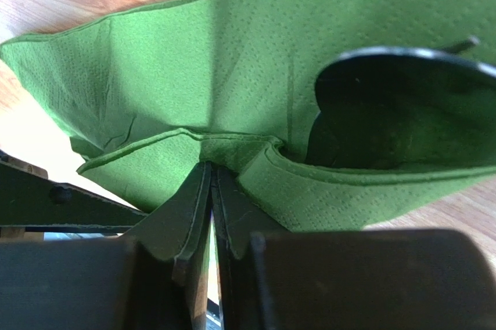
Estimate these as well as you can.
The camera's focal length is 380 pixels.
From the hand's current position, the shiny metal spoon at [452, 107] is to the right.
